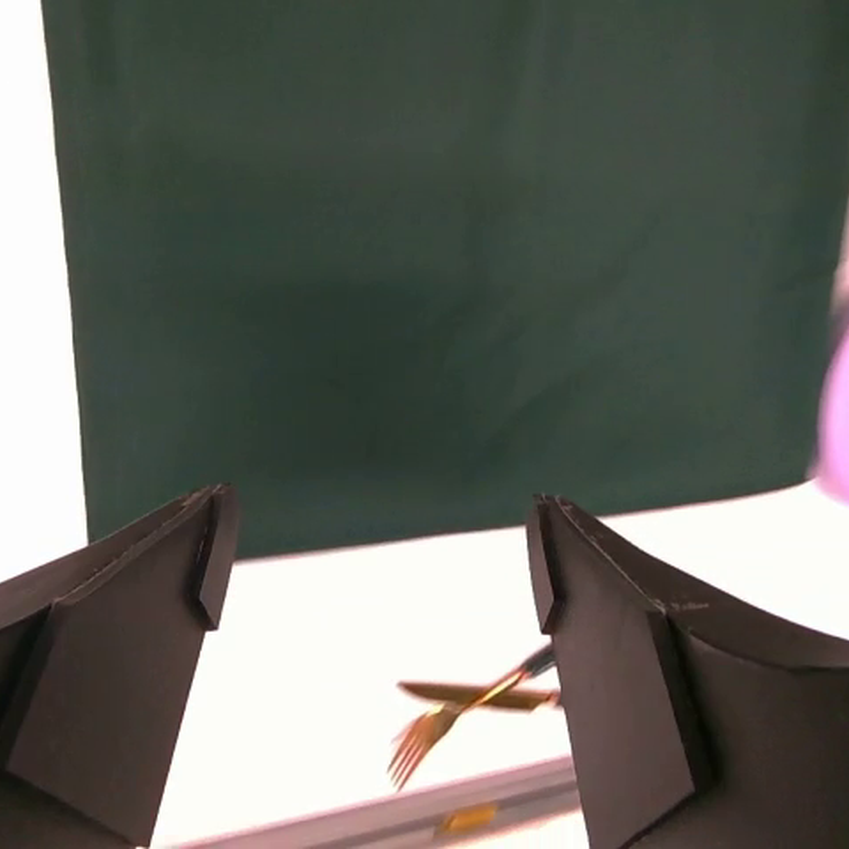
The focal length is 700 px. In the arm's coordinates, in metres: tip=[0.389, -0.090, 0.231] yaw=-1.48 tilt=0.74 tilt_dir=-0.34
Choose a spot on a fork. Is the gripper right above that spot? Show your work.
Fork: at (434, 724)
Going straight down, the gripper lands at: (243, 377)
Offset right in the picture: about 0.113 m
Offset up in the picture: about -0.232 m
Picture right, in the arm's axes = (cos(yaw), sin(yaw)) = (cos(-1.48), sin(-1.48)) = (0.091, -0.996)
Picture up, in the arm's axes = (-sin(yaw), cos(yaw)) = (0.996, 0.091)
Move = offset right * picture right + offset up * picture up = 0.113 * (0.091, -0.996) + (-0.232) * (0.996, 0.091) = (-0.221, -0.134) m
Goal = tip + move = (0.389, -0.090) + (-0.221, -0.134) = (0.168, -0.224) m
Distance to move = sqrt((-0.221)^2 + (-0.134)^2) = 0.258 m
Lined up (within 0.02 m)? 0.258 >= 0.02, so no
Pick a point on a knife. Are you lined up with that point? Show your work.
Knife: at (517, 699)
Going straight down, the gripper lands at: (243, 377)
Offset right in the picture: about 0.173 m
Offset up in the picture: about -0.227 m
Picture right, in the arm's axes = (cos(yaw), sin(yaw)) = (cos(-1.48), sin(-1.48)) = (0.091, -0.996)
Picture up, in the arm's axes = (-sin(yaw), cos(yaw)) = (0.996, 0.091)
Move = offset right * picture right + offset up * picture up = 0.173 * (0.091, -0.996) + (-0.227) * (0.996, 0.091) = (-0.210, -0.193) m
Goal = tip + move = (0.389, -0.090) + (-0.210, -0.193) = (0.179, -0.283) m
Distance to move = sqrt((-0.210)^2 + (-0.193)^2) = 0.285 m
Lined up (within 0.02 m)? 0.285 >= 0.02, so no
